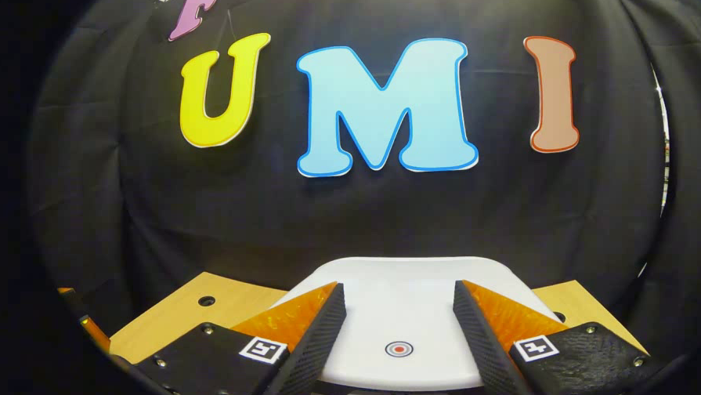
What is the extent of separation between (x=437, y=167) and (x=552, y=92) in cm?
30.9

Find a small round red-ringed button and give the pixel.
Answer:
(399, 349)

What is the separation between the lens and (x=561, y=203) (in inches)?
15.66

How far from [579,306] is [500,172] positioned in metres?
0.43

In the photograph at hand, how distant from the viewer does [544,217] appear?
415 mm

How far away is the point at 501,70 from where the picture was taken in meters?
0.34

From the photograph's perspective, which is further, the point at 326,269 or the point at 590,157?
the point at 590,157

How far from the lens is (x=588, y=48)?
258 mm

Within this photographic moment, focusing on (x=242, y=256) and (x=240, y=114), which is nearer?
(x=240, y=114)

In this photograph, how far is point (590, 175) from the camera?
36.1 centimetres

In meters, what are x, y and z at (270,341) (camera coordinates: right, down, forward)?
(-0.035, 0.065, 0.080)

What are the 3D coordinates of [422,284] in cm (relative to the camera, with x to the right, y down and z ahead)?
(6.0, 8.9, 20.3)

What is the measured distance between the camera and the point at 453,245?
46.9 centimetres

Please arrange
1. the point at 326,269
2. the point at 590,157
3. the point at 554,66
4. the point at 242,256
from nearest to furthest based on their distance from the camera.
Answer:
the point at 326,269, the point at 554,66, the point at 590,157, the point at 242,256

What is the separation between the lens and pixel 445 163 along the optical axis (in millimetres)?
403

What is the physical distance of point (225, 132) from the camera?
49.4 centimetres

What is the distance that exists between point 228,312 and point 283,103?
0.56 meters

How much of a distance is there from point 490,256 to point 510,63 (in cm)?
46.3
